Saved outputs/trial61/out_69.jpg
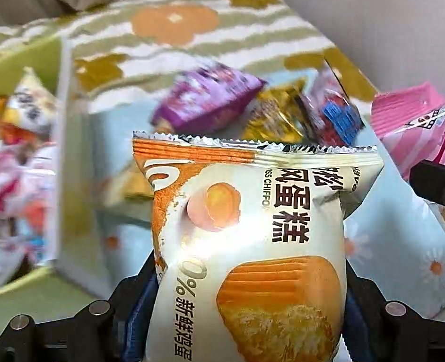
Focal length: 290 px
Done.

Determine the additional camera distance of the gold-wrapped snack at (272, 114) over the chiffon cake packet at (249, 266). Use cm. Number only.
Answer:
25.2
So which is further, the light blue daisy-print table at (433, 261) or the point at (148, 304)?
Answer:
light blue daisy-print table at (433, 261)
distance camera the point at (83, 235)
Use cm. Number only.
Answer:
22.1
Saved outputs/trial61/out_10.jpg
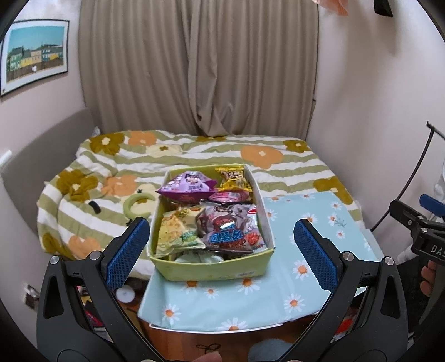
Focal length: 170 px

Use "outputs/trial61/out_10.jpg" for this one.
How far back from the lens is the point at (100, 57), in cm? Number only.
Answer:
93.6
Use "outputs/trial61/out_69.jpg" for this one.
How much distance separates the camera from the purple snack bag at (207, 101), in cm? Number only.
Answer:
31.0
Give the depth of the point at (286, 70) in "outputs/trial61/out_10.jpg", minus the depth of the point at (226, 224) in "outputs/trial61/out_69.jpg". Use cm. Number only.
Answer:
119.8
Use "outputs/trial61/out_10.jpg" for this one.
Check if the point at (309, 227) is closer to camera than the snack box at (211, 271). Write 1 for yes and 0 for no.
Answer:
1
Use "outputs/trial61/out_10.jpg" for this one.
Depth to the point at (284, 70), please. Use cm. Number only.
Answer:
128.6
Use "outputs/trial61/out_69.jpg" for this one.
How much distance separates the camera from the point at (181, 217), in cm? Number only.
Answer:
8.4
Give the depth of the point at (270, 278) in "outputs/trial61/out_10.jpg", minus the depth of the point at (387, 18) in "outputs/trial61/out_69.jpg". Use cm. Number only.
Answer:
-37.5
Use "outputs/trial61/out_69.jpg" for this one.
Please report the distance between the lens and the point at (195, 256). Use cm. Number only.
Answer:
7.9
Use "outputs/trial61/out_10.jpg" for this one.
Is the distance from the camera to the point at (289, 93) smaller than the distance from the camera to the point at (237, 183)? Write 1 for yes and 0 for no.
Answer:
0
